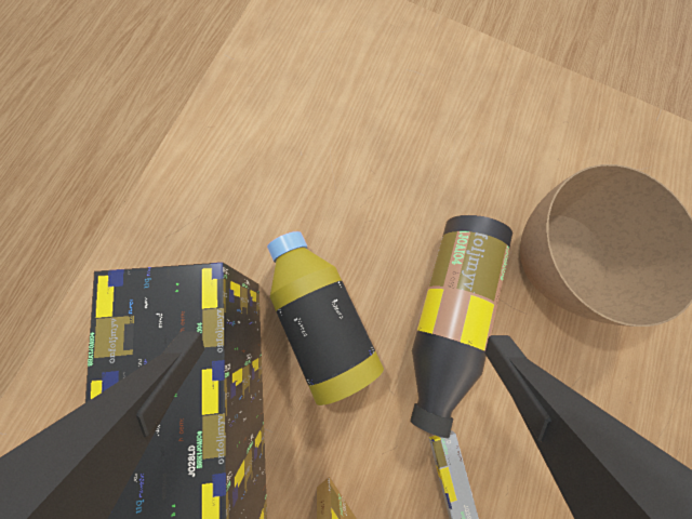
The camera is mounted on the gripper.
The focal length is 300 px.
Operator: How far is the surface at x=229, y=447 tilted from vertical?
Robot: Approx. 1 degree
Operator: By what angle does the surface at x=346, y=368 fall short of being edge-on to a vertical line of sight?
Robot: Approx. 85 degrees
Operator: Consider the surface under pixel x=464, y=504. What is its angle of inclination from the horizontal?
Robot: Approx. 0 degrees
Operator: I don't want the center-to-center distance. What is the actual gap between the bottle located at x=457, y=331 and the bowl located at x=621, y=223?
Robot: Approx. 11mm
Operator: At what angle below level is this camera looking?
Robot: Approx. 78 degrees
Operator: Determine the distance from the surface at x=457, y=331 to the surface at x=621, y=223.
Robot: Approx. 202mm
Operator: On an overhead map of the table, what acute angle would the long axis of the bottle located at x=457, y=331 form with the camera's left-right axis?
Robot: Approx. 72 degrees
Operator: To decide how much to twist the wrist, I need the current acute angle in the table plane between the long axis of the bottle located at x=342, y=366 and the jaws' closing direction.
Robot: Approx. 64 degrees
